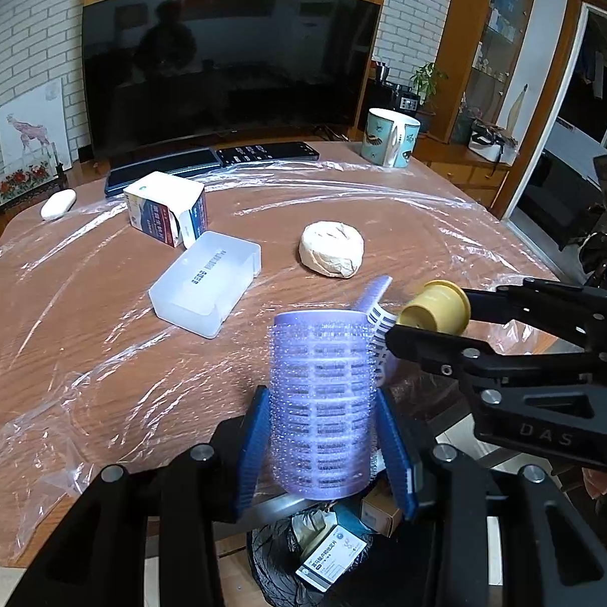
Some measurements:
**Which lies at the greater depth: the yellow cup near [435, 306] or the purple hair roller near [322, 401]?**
yellow cup

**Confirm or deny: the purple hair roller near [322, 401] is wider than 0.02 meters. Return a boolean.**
True

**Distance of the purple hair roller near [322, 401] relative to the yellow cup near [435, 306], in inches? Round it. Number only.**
3

